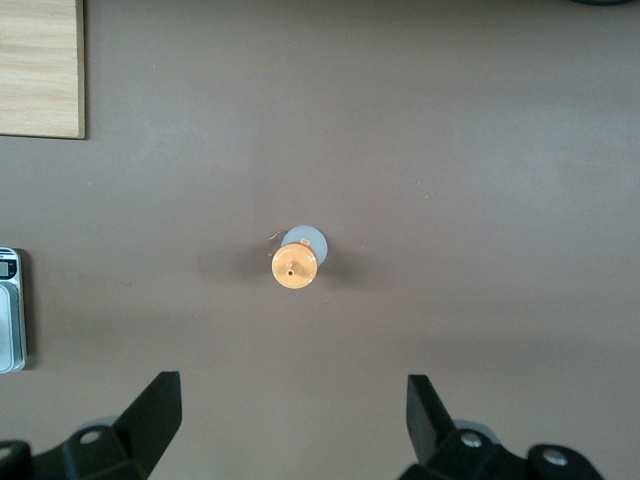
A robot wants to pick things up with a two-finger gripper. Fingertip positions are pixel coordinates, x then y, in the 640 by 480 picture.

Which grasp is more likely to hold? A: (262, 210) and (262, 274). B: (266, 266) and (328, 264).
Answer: B

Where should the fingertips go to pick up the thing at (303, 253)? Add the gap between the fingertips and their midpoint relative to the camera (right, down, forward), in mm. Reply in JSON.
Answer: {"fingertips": [[270, 248], [323, 275]], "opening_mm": 73, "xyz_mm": [-31, 25, 473]}

